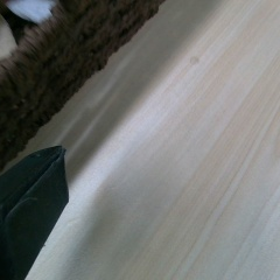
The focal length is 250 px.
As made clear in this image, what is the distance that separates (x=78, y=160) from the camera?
14.9cm

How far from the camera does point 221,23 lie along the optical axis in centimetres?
17.8

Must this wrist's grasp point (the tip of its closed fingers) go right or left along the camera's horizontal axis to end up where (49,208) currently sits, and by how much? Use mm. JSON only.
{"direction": "left", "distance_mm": 44}

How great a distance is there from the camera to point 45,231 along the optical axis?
0.08 m

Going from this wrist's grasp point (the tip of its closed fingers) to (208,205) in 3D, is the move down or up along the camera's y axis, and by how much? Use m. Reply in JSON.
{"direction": "down", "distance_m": 0.031}

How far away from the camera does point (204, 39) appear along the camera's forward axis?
174 millimetres

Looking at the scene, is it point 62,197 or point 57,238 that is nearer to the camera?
point 62,197

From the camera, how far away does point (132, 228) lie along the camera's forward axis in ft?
0.46

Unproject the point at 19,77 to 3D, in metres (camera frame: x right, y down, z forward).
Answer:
(-0.047, -0.025, 0.102)

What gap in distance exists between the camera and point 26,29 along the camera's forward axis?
16.0 cm

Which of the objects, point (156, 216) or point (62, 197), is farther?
point (156, 216)

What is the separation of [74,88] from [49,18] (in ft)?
0.19

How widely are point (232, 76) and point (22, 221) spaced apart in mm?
152

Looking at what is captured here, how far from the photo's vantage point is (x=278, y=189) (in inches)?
5.91

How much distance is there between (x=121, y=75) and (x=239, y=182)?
0.10 meters

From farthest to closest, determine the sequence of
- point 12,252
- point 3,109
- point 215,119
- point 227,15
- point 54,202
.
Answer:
1. point 227,15
2. point 215,119
3. point 3,109
4. point 54,202
5. point 12,252

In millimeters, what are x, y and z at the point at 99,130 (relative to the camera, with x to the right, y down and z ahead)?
(-24, -6, 154)

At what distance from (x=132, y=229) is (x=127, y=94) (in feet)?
0.27

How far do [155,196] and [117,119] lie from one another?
0.170ft

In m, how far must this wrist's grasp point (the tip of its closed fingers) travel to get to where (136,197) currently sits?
0.04

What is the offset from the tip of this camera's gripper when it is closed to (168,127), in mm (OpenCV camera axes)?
(2, -15, 44)

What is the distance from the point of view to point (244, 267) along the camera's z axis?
0.14 meters

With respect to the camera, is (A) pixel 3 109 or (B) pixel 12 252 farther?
(A) pixel 3 109

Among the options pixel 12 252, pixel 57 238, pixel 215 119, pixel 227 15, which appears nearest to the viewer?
pixel 12 252

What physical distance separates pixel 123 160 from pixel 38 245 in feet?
0.26

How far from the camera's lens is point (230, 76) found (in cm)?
16.8

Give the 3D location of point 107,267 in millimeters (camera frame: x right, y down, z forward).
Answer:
(-17, 68, 135)
